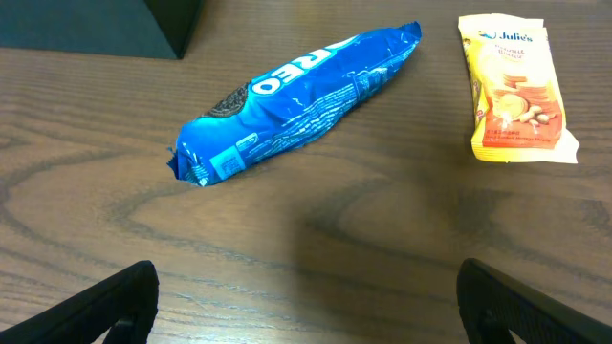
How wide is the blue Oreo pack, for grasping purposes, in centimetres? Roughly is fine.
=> ~5 cm.
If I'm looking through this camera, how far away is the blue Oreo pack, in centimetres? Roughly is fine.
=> ~19 cm.
